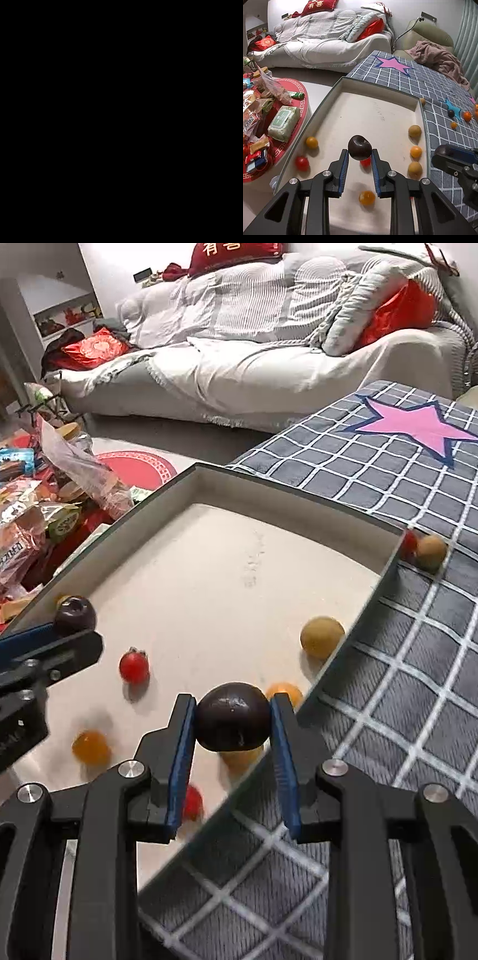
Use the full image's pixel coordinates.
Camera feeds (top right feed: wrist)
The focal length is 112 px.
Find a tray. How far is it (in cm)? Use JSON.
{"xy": [376, 115], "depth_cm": 24.0}
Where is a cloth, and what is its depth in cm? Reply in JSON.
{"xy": [440, 86], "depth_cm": 40.8}
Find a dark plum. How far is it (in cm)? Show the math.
Position in the image: (360, 147)
Opposite edges: (351, 157), (367, 140)
Span in pixels = sqrt((367 - 351)**2 + (157 - 140)**2) = 23 px
Real span ~ 2.5 cm
Depth = focal length * real span / span in pixels = 112 * 2.5 / 23 = 12.2 cm
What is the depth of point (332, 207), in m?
0.12
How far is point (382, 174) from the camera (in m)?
0.08
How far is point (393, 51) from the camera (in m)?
0.92
